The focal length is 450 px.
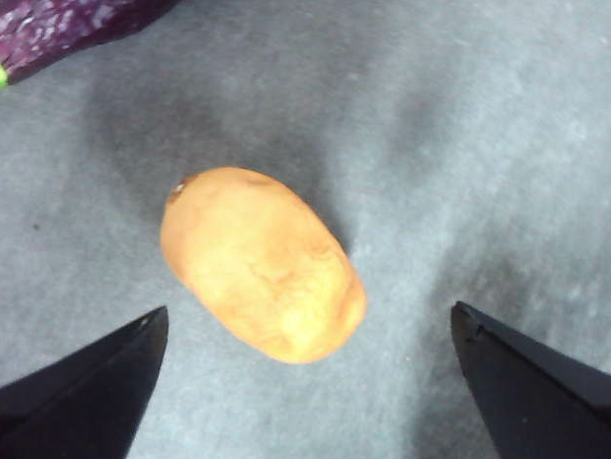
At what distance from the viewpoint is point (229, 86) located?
203 millimetres

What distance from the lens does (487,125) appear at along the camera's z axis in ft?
0.845

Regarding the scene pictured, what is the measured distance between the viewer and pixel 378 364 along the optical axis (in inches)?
9.91

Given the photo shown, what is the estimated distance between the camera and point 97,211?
19.0 cm

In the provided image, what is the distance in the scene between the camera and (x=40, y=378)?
8.9 centimetres

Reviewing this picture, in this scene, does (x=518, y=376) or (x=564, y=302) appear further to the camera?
(x=564, y=302)

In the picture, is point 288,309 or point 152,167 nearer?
point 288,309

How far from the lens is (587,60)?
28.0 cm

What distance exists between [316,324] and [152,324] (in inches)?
2.74

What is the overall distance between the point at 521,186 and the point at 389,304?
4.40 inches

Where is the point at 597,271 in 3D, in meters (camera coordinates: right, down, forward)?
(0.199, 0.029, 0.304)

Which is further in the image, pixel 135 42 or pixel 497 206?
pixel 497 206

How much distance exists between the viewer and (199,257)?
0.515 ft

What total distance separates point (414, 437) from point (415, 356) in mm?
51

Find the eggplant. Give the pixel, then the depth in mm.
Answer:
[67,26], 153 mm

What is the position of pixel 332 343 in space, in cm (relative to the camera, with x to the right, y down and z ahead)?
(1.1, 4.6, 18.1)

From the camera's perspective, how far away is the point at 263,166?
0.213 m

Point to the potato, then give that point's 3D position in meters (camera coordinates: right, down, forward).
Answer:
[261, 264], at (-0.016, 0.012, 0.158)

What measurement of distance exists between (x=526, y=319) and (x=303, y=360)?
178 mm
